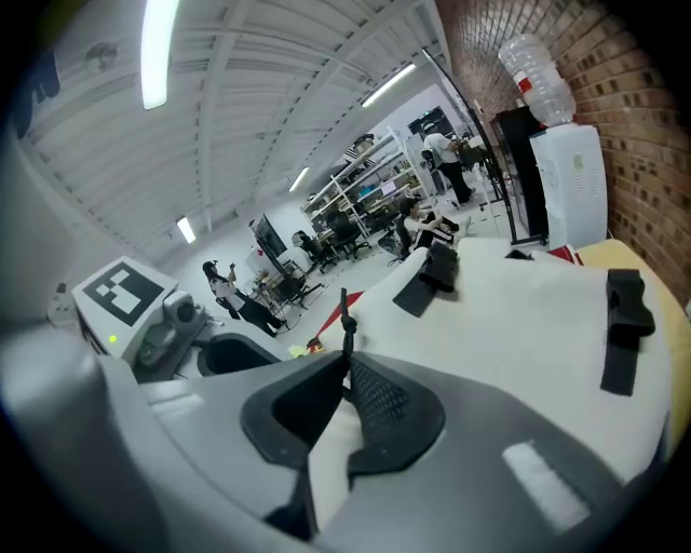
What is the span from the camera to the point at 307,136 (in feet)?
9.84

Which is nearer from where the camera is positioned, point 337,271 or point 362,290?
point 362,290

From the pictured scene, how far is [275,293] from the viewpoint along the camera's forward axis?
3319 mm

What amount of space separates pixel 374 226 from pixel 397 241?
3.425 feet

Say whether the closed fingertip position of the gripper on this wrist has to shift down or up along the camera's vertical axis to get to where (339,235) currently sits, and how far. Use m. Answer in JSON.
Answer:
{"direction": "up", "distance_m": 0.851}

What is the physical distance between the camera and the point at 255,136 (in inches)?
80.64

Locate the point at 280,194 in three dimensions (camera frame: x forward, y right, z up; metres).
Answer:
(4.737, -2.194, 2.463)

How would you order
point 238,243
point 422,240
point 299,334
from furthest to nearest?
point 238,243, point 299,334, point 422,240

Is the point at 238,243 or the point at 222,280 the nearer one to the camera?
the point at 222,280

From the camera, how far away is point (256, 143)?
2224mm

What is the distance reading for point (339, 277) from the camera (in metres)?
3.09

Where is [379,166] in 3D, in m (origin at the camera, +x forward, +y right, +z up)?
(3.311, 0.712, 2.388)

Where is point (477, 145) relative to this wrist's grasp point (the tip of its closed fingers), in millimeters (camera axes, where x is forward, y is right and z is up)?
(1214, 1540, 1548)

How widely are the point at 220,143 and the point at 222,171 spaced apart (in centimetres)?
74.9

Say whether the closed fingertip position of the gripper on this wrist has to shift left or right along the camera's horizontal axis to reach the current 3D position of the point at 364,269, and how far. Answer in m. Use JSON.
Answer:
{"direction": "right", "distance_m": 0.274}

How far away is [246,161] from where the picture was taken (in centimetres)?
252.7

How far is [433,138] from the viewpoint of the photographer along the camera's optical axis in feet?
6.35

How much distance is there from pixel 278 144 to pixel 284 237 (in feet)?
8.52

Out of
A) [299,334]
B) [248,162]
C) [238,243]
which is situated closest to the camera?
[299,334]

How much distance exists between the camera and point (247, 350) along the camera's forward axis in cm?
13.3

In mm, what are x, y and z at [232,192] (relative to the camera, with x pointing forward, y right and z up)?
(3176, -2756, 1874)

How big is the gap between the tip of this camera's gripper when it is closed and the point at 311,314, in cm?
244.2

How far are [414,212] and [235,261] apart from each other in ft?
13.95

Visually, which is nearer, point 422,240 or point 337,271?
point 422,240

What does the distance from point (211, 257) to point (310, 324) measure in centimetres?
339.4

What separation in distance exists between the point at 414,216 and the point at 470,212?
1.18 meters

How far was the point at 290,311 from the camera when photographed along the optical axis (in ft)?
9.88
